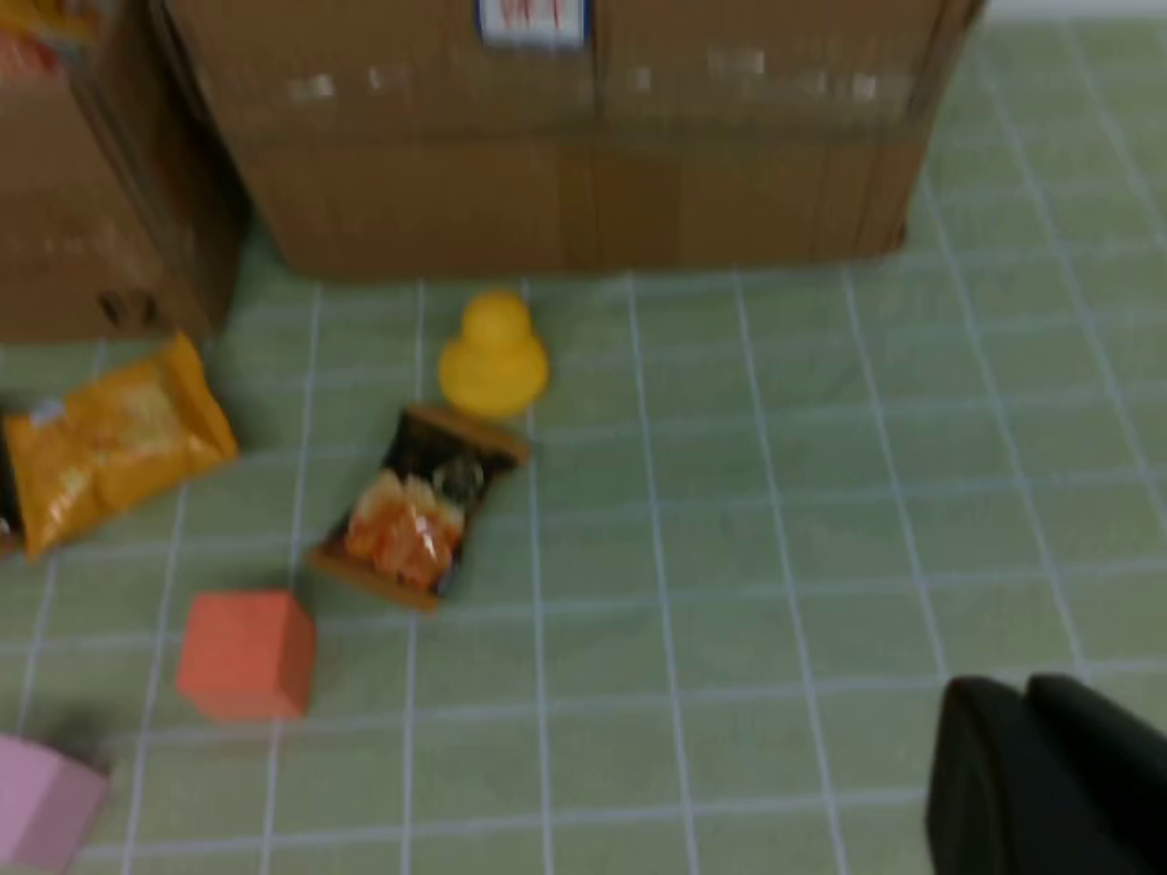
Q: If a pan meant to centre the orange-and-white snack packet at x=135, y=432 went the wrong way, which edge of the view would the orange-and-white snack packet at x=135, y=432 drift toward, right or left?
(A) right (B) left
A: (B)
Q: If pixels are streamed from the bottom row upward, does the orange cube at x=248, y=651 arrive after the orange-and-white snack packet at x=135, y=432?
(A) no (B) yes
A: (A)
